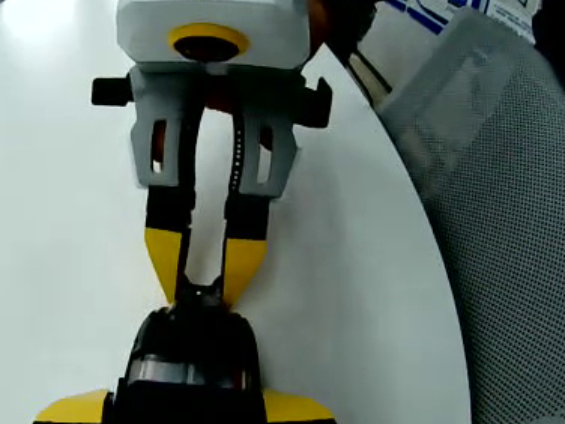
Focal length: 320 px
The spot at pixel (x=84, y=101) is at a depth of 28.5 centimeters.
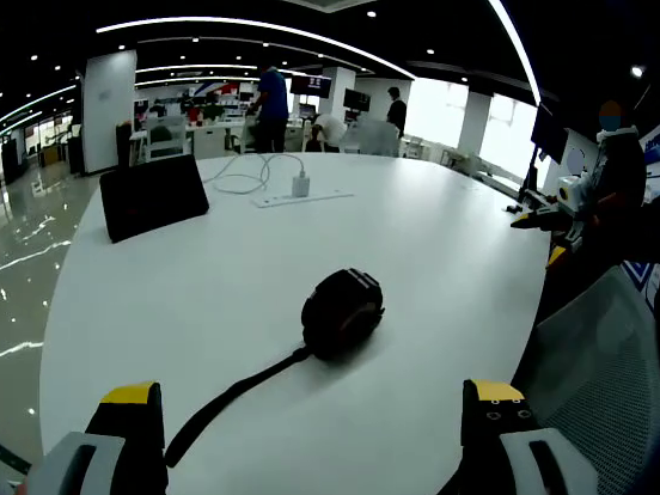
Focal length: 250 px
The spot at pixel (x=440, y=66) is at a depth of 421.1 centimeters.
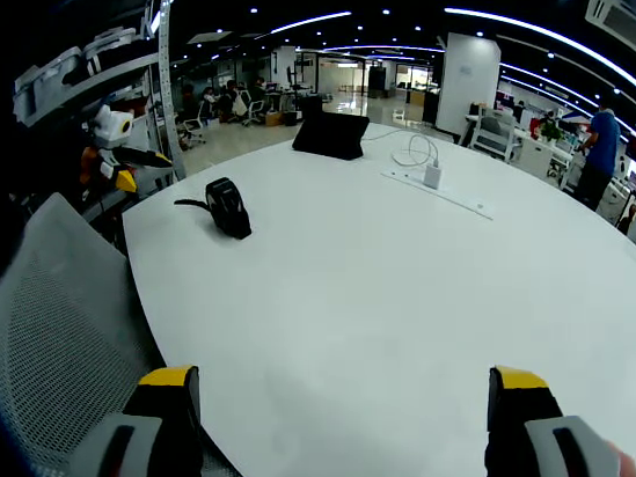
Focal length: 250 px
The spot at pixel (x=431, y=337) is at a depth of 23.4 centimeters.
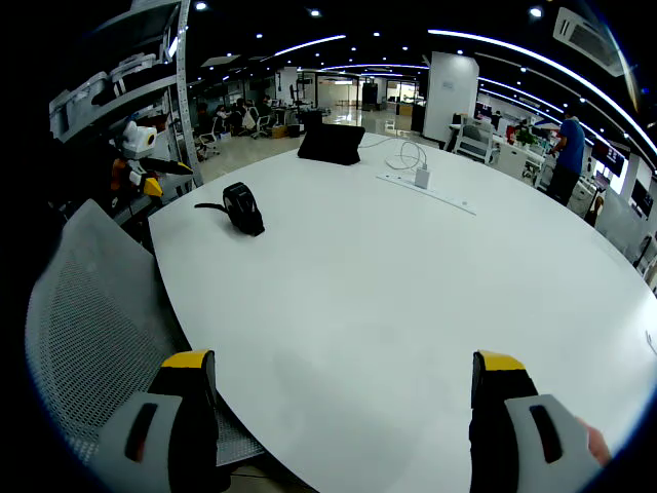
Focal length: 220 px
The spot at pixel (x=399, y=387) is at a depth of 18.8 centimeters.
